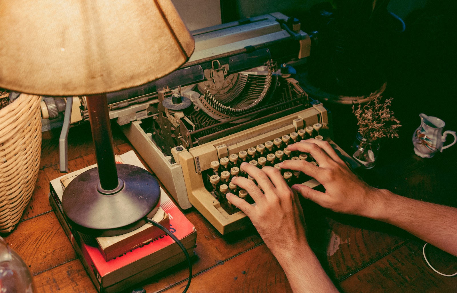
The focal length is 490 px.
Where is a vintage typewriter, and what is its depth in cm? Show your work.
Position in the image: (224, 113)
Opposite edges: (151, 168), (309, 47)
Apparent size = √((309 − 151)² + (168 − 47)²) = 199 px
True size ≈ 42.5 cm
Distance from the camera = focal length × true size ÷ apparent size = 490 × 42.5 ÷ 199 = 104.6 cm
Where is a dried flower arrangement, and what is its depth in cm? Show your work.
Position in the image: (376, 119)
Opposite edges: (353, 106), (398, 136)
Apparent size = √((398 − 353)² + (136 − 106)²) = 54 px
True size ≈ 11.7 cm
Distance from the camera = focal length × true size ÷ apparent size = 490 × 11.7 ÷ 54 = 106.2 cm
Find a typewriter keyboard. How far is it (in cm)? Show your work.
Position in the image: (259, 160)
Opposite edges: (206, 189), (322, 136)
Apparent size = √((322 − 206)² + (189 − 136)²) = 128 px
True size ≈ 25.6 cm
Distance from the camera = focal length × true size ÷ apparent size = 490 × 25.6 ÷ 128 = 98.0 cm
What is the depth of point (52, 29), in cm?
56.3
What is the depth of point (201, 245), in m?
0.922
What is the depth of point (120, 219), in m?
0.758
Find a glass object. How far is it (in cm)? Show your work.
Position in the image: (365, 151)
Opposite edges: (359, 133), (370, 168)
Apparent size = √((370 − 359)² + (168 − 133)²) = 37 px
True size ≈ 8.0 cm
Distance from the camera = focal length × true size ÷ apparent size = 490 × 8.0 ÷ 37 = 105.9 cm
